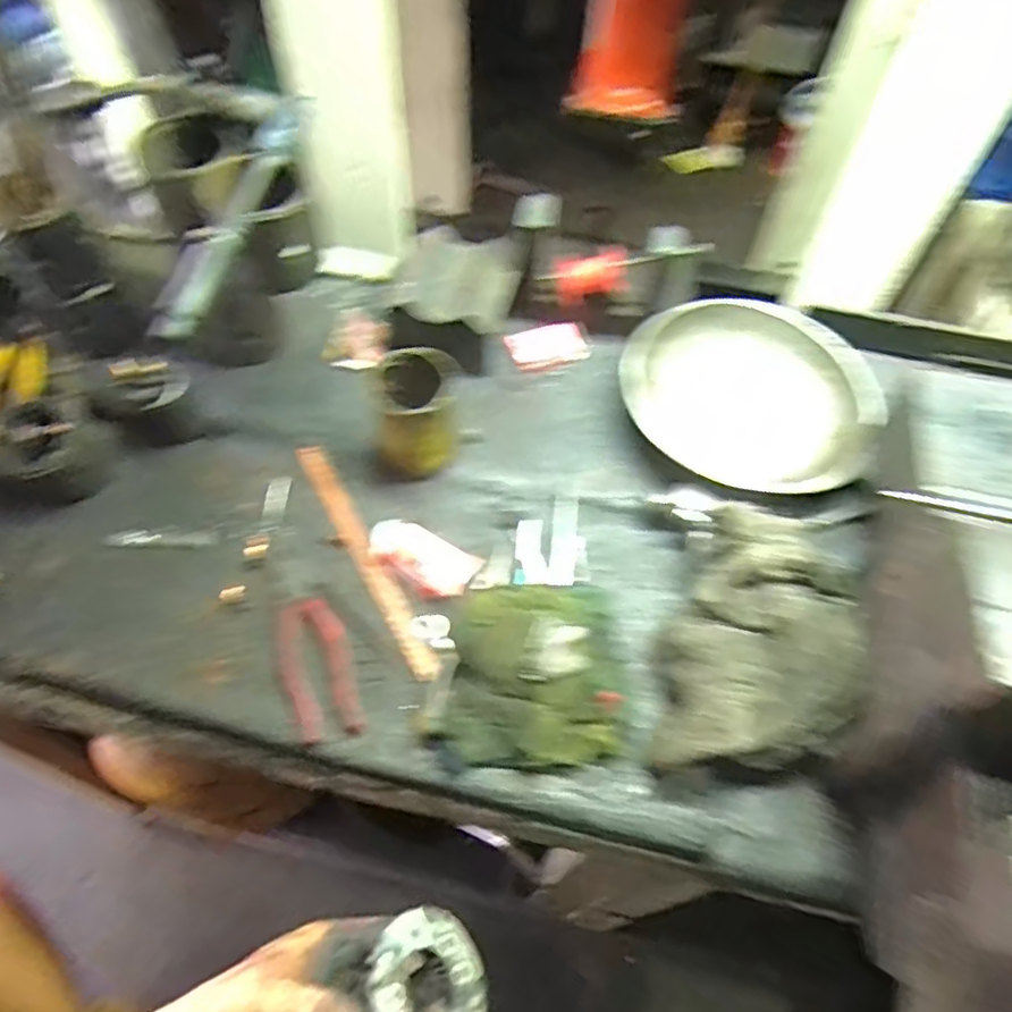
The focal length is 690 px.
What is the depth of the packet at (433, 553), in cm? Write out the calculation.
Edges: (369, 531), (467, 585)
Physical span across the view ≈ 10.3 cm
Span in pixels = √((467 - 369)² + (585 - 531)²) = 112 px
Depth = focal length · physical span / span in pixels = 690 · 10.3 / 112 = 63.5 cm
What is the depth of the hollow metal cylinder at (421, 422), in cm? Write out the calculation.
Edges: (416, 348), (416, 480)
Physical span across the view ≈ 12.8 cm
Span in pixels = 480 - 348 = 132 px
Depth = focal length · physical span / span in pixels = 690 · 12.8 / 132 = 66.9 cm
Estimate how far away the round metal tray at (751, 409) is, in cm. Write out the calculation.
Edges: (620, 392), (884, 392)
Physical span across the view ≈ 27.3 cm
Span in pixels = 884 - 620 = 264 px
Depth = focal length · physical span / span in pixels = 690 · 27.3 / 264 = 71.4 cm
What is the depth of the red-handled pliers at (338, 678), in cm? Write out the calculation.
Edges: (292, 600), (320, 742)
Physical span across the view ≈ 12.3 cm
Span in pixels = √((320 - 292)² + (742 - 600)²) = 145 px
Depth = focal length · physical span / span in pixels = 690 · 12.3 / 145 = 58.5 cm
